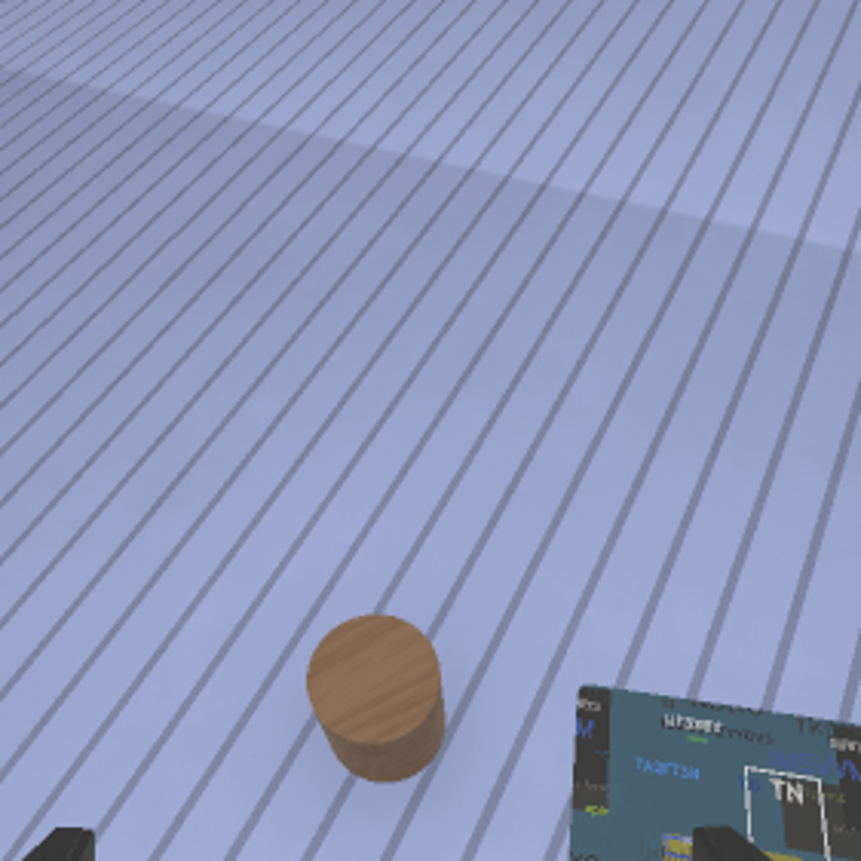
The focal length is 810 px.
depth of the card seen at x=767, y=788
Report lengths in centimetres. roughly 21.2 cm
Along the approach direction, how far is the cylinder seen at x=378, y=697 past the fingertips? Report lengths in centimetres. roughly 7.3 cm
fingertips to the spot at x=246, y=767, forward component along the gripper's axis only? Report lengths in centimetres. roughly 9.6 cm
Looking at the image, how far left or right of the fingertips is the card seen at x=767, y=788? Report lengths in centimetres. right 10.2 cm
